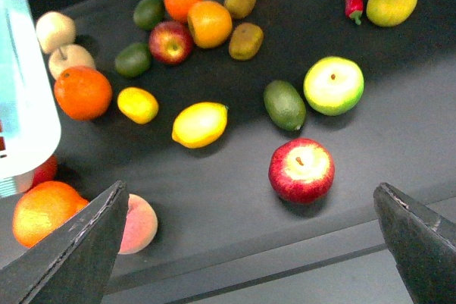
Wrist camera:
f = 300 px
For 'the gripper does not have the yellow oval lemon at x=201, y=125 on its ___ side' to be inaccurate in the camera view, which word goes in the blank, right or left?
left
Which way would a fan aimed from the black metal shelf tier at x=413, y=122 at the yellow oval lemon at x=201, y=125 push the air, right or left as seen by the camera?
left
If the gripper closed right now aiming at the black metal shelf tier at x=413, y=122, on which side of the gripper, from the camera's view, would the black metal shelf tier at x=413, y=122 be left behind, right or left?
right
